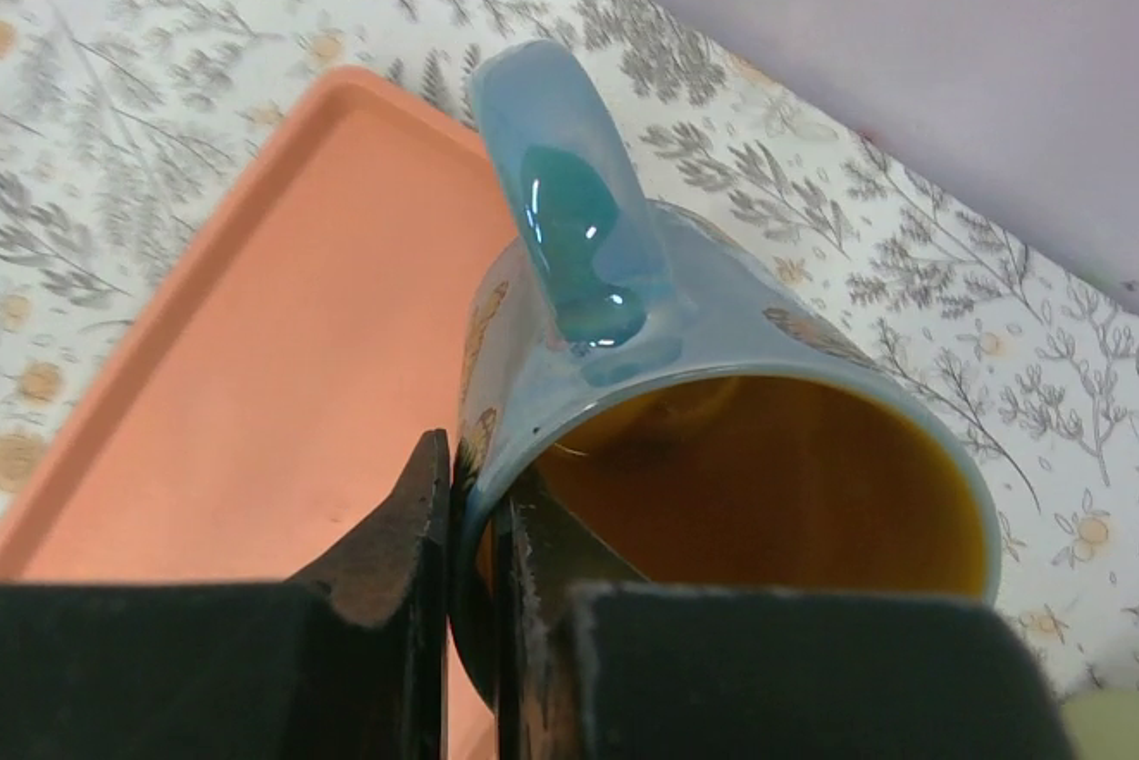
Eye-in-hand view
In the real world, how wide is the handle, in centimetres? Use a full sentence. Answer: The real-world width of the handle is close to 1.9 cm.
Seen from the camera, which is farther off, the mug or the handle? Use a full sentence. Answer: Checking the mug against the handle, the farther from the camera turns out to be the mug.
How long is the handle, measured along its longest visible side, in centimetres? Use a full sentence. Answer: The span of the handle along its longest direction is 5.1 cm.
